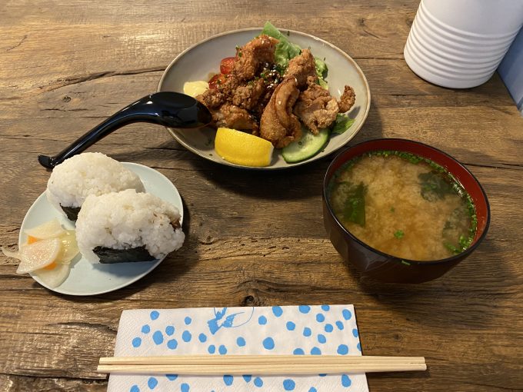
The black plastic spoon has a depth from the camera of 17.7 inches.
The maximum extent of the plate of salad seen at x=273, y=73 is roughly 7.8 inches.
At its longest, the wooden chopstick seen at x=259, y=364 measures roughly 8.4 inches.
